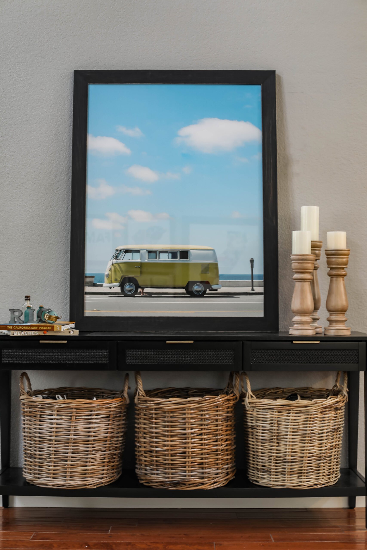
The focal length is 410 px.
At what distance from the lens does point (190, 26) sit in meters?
2.15

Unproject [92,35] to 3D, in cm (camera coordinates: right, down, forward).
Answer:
(-48, -126, 216)

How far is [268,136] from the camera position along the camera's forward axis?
2068mm

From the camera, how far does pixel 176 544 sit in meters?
1.68

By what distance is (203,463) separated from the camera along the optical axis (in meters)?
1.75

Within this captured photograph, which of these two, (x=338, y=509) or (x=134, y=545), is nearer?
(x=134, y=545)

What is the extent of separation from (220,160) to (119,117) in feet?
1.86

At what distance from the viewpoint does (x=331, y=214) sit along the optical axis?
6.98ft

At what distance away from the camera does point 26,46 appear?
217cm

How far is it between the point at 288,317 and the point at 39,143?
1.59m

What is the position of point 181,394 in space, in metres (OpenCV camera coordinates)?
(-0.01, 0.59, 2.02)

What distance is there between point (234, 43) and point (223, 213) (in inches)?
35.7

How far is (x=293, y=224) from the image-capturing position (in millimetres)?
2123

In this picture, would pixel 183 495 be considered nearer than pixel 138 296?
Yes

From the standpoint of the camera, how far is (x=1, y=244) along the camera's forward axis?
84.3 inches

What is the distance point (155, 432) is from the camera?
1.76 m

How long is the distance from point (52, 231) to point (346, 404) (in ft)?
5.73

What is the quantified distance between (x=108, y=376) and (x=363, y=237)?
59.2 inches

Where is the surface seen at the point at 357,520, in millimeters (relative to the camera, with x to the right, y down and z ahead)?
(815, 1150, 1914)

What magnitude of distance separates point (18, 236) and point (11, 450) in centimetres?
110

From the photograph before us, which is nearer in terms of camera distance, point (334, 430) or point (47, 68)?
point (334, 430)
